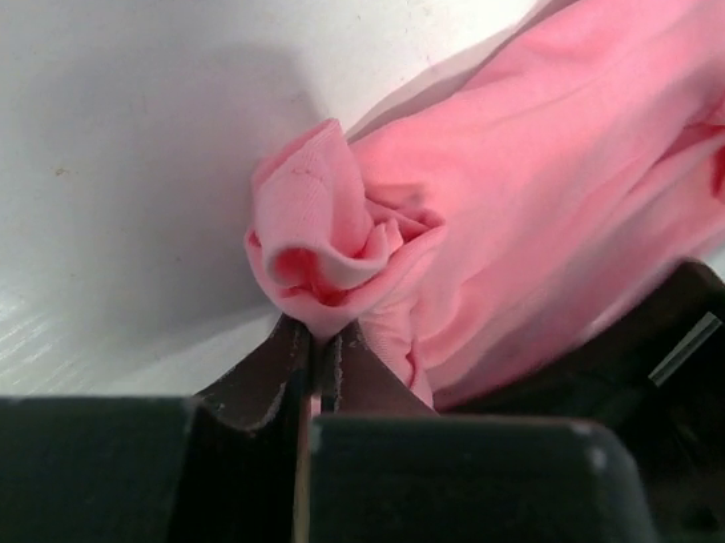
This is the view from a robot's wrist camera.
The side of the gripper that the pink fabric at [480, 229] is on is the right.
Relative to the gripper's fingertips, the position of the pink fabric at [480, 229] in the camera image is higher.
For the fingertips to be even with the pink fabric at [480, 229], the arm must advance 26 mm.
